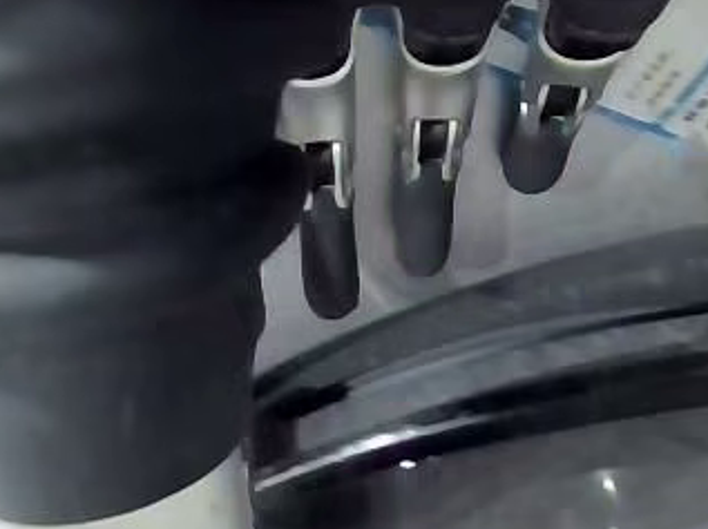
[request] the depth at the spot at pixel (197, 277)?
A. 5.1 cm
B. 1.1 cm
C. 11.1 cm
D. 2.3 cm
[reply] A.
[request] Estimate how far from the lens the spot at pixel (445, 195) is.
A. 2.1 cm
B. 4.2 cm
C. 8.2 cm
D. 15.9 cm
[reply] D.
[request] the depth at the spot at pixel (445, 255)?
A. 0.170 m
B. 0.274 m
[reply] A.
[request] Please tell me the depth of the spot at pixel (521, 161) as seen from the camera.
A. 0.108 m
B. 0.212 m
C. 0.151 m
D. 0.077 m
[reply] C.
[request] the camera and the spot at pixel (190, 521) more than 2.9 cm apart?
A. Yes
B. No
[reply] A.
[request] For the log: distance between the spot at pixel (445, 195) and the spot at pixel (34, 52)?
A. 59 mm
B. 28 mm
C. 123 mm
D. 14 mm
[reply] C.
